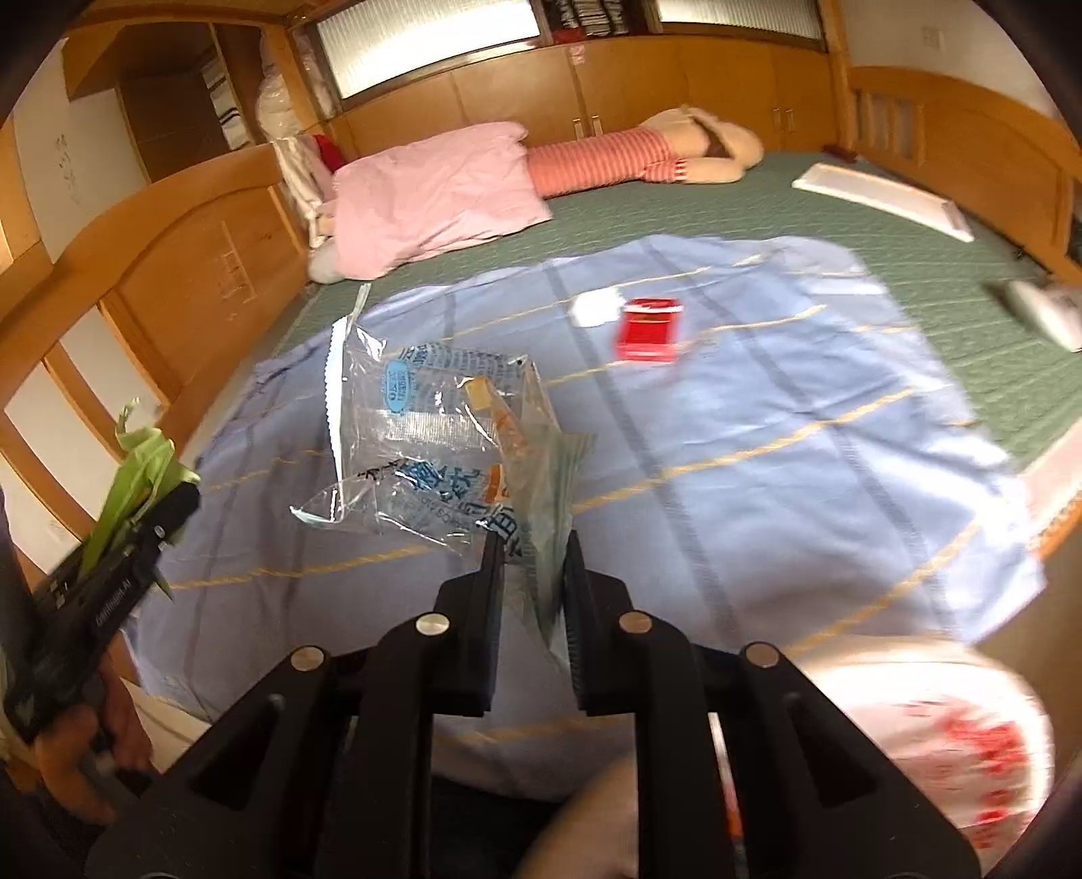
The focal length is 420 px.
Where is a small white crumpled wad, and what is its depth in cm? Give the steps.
Location: (595, 310)
Edge pixels: (569, 314), (626, 300)
Size in the image = sqrt((626 - 569)^2 + (314 - 300)^2) = 59 px
Real size ≈ 7.1 cm
Distance from the camera = focal length * real size / size in the image = 420 * 7.1 / 59 = 50.5 cm
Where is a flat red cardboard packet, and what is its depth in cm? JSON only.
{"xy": [648, 331], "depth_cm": 41.3}
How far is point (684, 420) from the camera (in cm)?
34.5
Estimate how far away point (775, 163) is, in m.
0.942
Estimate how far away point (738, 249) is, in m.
0.536
